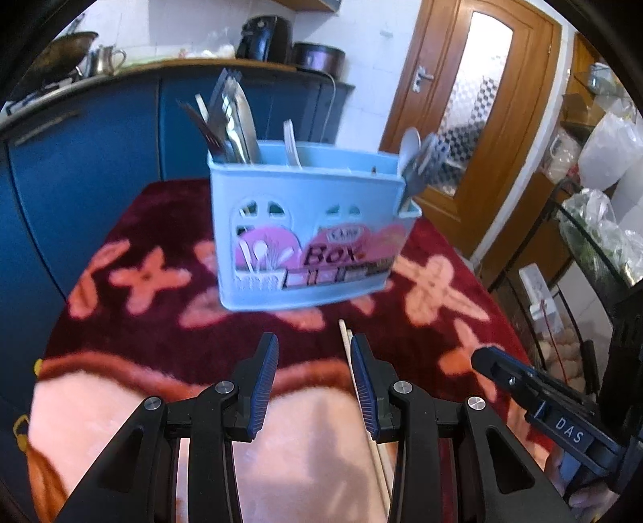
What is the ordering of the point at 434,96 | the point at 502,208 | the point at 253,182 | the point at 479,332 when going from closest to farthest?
the point at 253,182
the point at 479,332
the point at 434,96
the point at 502,208

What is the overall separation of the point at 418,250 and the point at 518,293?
10.75 inches

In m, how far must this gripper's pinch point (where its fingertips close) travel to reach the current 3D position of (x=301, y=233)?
0.085

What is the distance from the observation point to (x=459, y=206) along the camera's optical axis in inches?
53.10

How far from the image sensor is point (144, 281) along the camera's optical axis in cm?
22.3

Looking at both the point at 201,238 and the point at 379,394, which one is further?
the point at 201,238

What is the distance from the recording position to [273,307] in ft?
0.771

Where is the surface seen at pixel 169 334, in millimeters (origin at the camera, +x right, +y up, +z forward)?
(-128, -51, 186)

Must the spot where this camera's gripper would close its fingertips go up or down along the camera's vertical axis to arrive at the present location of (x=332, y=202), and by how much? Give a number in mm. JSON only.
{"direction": "up", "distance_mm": 86}

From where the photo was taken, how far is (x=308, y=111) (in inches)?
39.15

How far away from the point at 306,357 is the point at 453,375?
0.147 meters

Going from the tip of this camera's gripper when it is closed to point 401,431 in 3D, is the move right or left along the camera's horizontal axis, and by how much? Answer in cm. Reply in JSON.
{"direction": "right", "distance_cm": 2.6}

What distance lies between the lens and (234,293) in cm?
21.6

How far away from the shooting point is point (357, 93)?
1.216 metres

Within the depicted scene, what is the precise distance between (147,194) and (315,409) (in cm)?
42.1

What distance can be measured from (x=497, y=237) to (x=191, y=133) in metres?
1.598

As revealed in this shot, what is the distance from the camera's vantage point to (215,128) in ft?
0.491

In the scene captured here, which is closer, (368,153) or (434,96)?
(368,153)

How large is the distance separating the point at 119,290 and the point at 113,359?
8.8 centimetres

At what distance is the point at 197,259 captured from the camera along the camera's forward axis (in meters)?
0.264

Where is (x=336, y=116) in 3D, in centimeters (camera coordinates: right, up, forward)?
(12.4, 95.6, 127.9)

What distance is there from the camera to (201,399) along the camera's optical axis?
0.227ft

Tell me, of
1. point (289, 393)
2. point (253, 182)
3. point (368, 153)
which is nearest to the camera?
point (253, 182)

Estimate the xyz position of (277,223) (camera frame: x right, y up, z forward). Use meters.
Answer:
(-0.028, 0.037, 0.172)

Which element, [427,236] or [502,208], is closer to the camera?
[427,236]

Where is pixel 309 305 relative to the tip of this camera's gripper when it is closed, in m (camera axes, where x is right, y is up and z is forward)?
(-0.006, 0.005, 0.116)

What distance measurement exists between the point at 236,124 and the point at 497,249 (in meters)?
1.520
